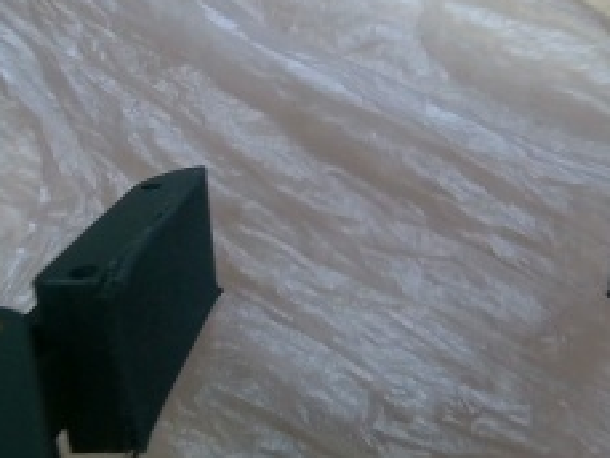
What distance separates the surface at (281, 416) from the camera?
around 4.5 in
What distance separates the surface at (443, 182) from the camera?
around 5.3 in
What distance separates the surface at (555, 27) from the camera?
around 6.1 in
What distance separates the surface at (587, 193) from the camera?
around 5.4 in
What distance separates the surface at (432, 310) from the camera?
around 4.8 in
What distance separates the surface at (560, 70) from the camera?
around 5.9 in
